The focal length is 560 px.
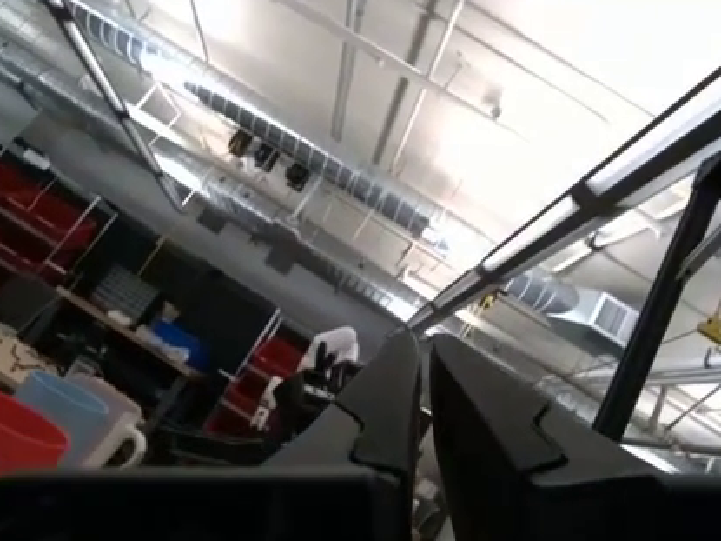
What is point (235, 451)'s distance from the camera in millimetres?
815

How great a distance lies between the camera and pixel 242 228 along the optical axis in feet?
16.268

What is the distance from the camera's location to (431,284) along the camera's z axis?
188.27 inches

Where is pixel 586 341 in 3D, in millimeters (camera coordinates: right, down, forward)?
(1729, 546, 4230)

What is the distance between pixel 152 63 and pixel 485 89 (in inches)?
97.31

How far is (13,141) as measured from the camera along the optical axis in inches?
186.59

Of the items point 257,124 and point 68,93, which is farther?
point 68,93

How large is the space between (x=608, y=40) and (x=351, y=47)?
1462 mm

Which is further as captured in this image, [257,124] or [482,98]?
[257,124]

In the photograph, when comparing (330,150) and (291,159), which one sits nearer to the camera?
(330,150)

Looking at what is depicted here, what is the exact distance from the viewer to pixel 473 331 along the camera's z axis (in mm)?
5037

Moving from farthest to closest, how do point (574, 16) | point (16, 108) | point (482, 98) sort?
1. point (16, 108)
2. point (482, 98)
3. point (574, 16)

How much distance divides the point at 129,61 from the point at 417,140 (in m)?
2.233

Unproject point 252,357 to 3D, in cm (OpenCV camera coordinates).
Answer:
(-85.5, 69.6, 453.9)

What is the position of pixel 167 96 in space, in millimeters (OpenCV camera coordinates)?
(-1602, -1447, 4733)

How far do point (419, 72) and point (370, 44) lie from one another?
0.978 feet

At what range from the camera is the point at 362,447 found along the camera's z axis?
63 mm

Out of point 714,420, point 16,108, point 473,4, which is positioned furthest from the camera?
point 16,108

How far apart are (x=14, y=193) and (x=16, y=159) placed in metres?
0.343

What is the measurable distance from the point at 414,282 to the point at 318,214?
0.995 m

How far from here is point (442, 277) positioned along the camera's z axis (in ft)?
15.612

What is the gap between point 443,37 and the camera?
284.1cm

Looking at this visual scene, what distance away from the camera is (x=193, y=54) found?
4105 millimetres
